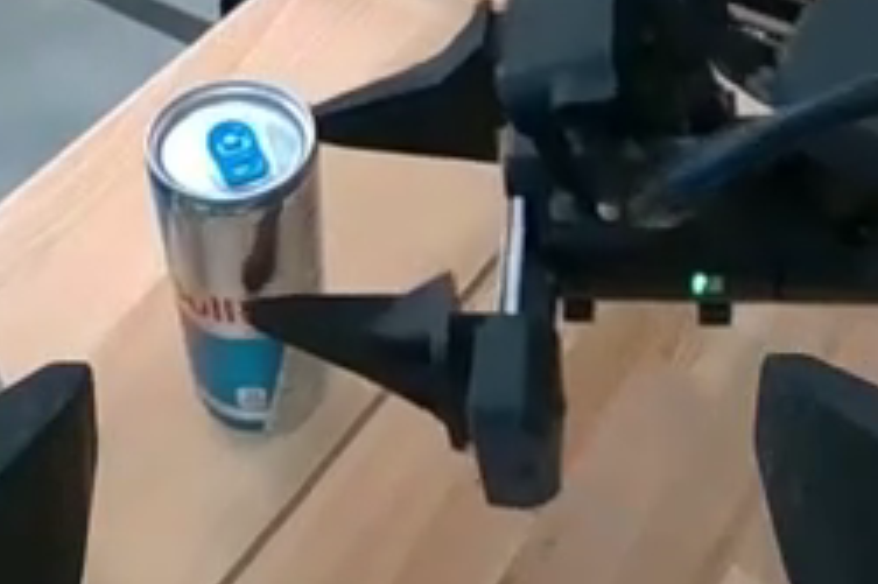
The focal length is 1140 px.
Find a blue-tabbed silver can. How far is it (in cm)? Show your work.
Location: (232, 250)
Edges: (167, 258), (321, 250)
Size in the image = √((321 - 167)² + (258 - 250)²) = 154 px
True size ≈ 4.8 cm
Distance = focal length × true size / size in the image = 1140 × 4.8 / 154 = 35.5 cm
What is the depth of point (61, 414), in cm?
9.2
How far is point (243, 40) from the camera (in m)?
0.580
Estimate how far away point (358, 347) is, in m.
0.337
